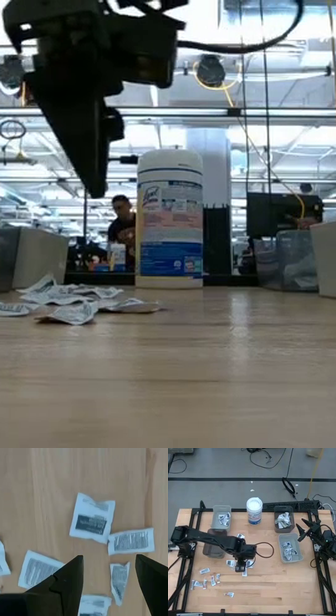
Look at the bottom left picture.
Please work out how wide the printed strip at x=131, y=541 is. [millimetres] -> approximately 31 mm
